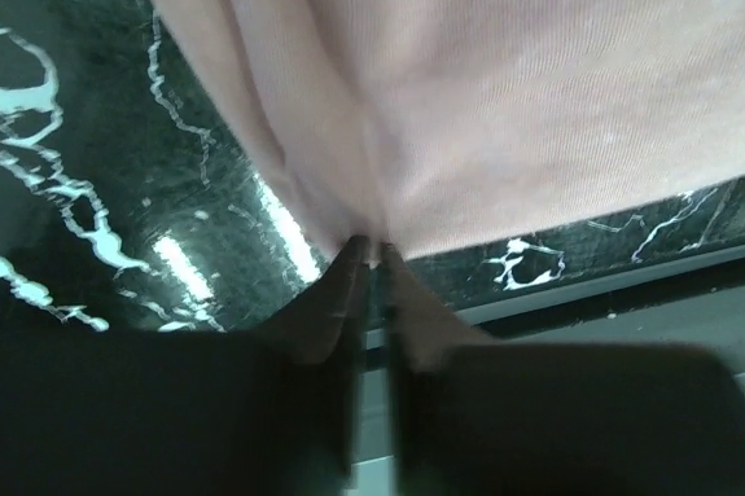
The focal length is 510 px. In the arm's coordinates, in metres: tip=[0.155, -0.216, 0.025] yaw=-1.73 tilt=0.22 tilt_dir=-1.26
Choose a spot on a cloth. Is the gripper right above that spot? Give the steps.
Cloth: pixel (450, 61)
Going straight down, the gripper lands at: (363, 216)
Offset right in the image ≈ 0.015 m
Offset up in the image ≈ 0.065 m
Image right, in the arm's axes = (cos(yaw), sin(yaw)) = (cos(-1.73), sin(-1.73)) = (-0.159, -0.987)
Image up, in the arm's axes = (-sin(yaw), cos(yaw)) = (0.987, -0.159)
Move = offset right × image right + offset up × image up = 0.015 × (-0.159, -0.987) + 0.065 × (0.987, -0.159) = (0.062, -0.025) m
New position = tip + move = (0.155, -0.216) + (0.062, -0.025) = (0.217, -0.241) m
Length of the move = √(0.062² + (-0.025)²) = 0.067 m
Lined up (within 0.02 m)? 0.067 ≥ 0.02, so no
